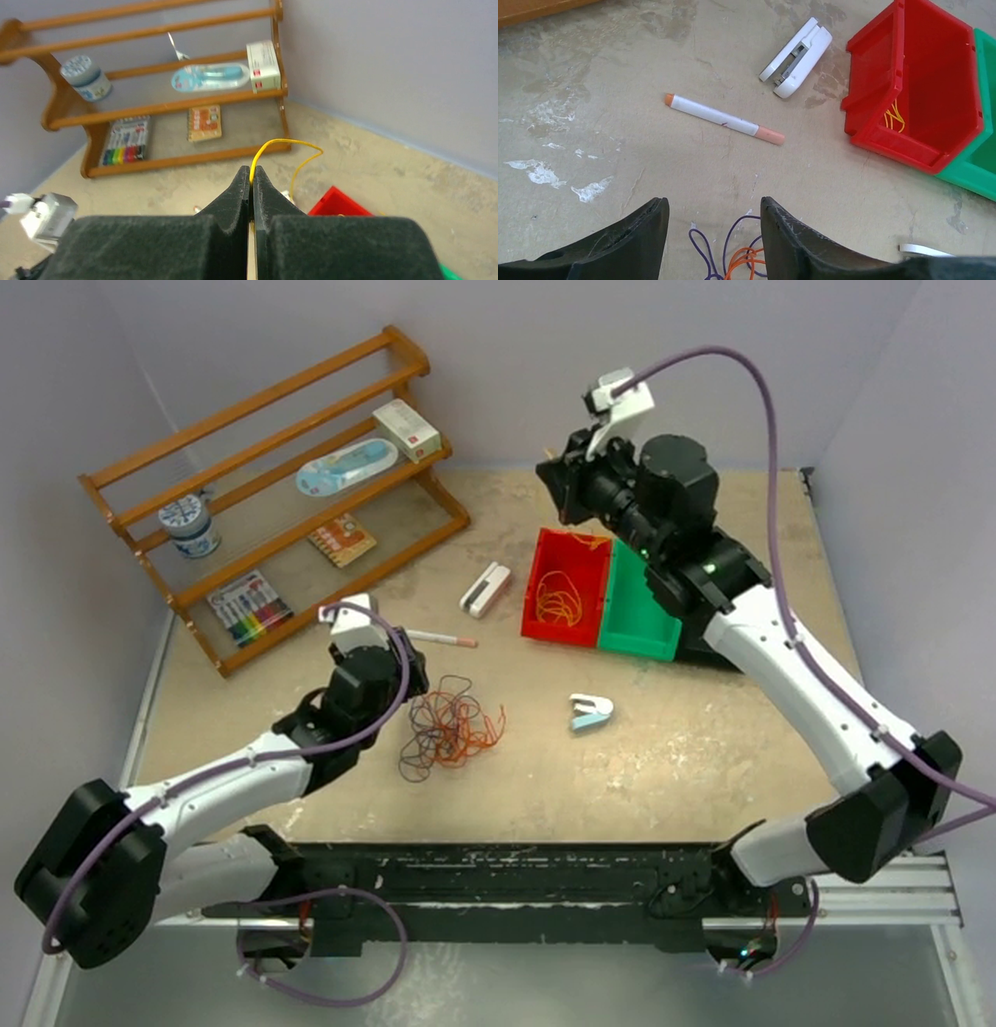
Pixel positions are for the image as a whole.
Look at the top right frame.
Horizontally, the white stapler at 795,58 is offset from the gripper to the right.
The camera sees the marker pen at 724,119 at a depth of 26.3 cm.
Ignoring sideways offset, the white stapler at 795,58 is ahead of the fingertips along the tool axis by 19.7 cm.
